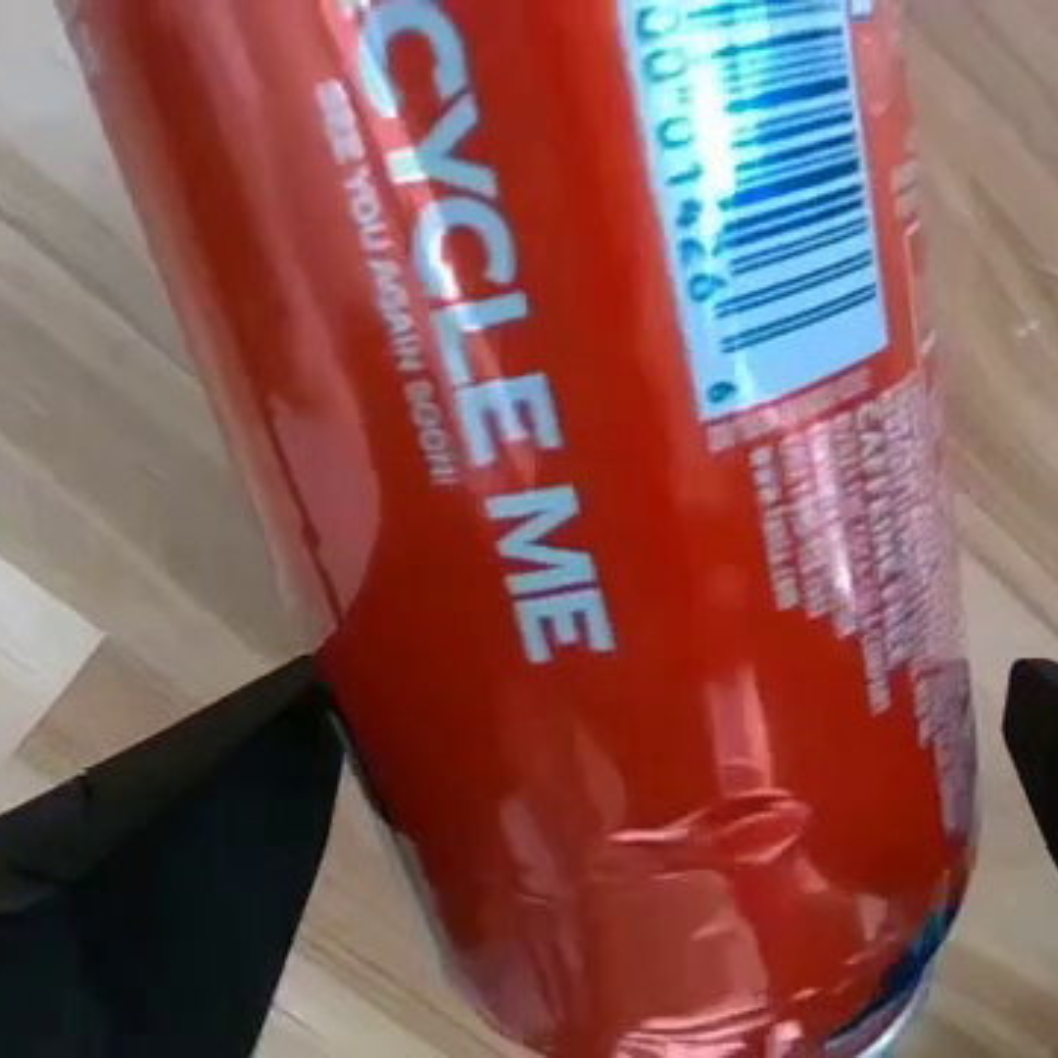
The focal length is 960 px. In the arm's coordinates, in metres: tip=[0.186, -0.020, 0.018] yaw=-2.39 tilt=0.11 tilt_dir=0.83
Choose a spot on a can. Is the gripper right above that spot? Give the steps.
Can: at (530, 221)
Going straight down, the gripper lands at: (705, 691)
Gap right in the picture: about -0.012 m
Gap up in the picture: about 0.053 m
Picture right, in the arm's axes = (cos(yaw), sin(yaw)) = (cos(-2.39), sin(-2.39)) = (-0.731, -0.683)
Picture up, in the arm's axes = (-sin(yaw), cos(yaw)) = (0.683, -0.731)
Move = gap right * picture right + gap up * picture up = -0.012 * (-0.731, -0.683) + 0.053 * (0.683, -0.731) = (0.045, -0.031) m
Target = tip + move = (0.186, -0.020) + (0.045, -0.031) = (0.231, -0.051) m
Distance to move = sqrt(0.045^2 + (-0.031)^2) = 0.055 m
Lined up (within 0.02 m)? 0.055 >= 0.02, so no
